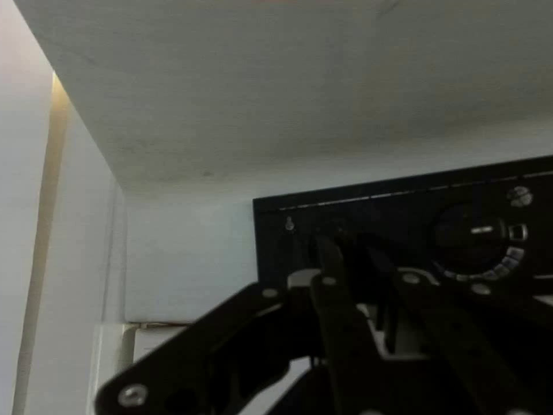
Q1. Between the fan knob located at <462, 233> and pixel <254, 51>, how far is it?
Options: 0.209 m | 0.102 m | 0.024 m | 0.050 m
A1. 0.102 m

Q2. State how much farther from the camera the black range hood control panel located at <396, 211> is than pixel <537, 77>.
Options: 0.017 m | 0.006 m | 0.010 m | 0.030 m
A2. 0.030 m

Q3. i need the depth for pixel <150, 327>
Options: 0.150 m | 0.346 m | 0.227 m | 0.098 m
A3. 0.227 m

Q4. Find the depth of the fan knob located at <462, 233>.
Options: 0.077 m | 0.161 m
A4. 0.161 m

Q5. What is the distance between pixel <385, 338> and pixel <360, 200>, measured point to point?
Options: 0.065 m | 0.195 m | 0.113 m | 0.037 m
A5. 0.065 m

